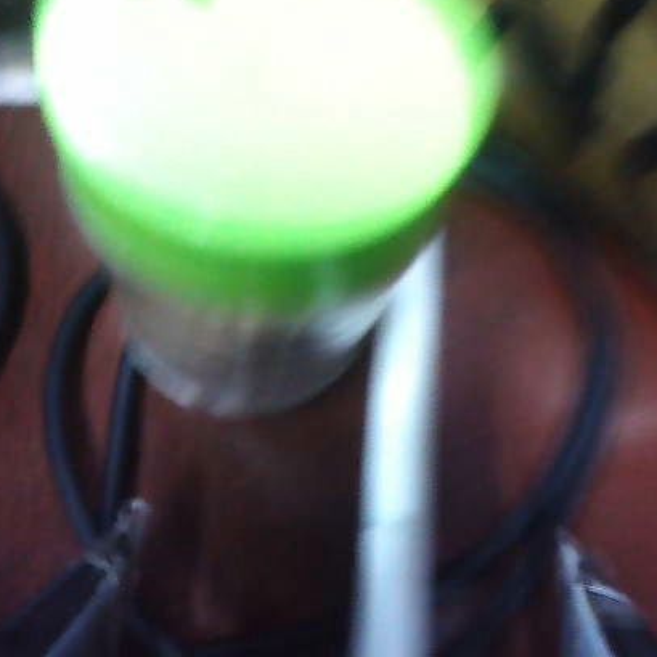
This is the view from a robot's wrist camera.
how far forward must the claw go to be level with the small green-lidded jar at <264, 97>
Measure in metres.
0.012
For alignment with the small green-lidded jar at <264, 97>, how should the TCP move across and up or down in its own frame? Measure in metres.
left by 0.007 / up by 0.058
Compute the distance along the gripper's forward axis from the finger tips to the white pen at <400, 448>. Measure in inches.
1.3
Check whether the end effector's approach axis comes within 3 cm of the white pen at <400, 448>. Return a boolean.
True
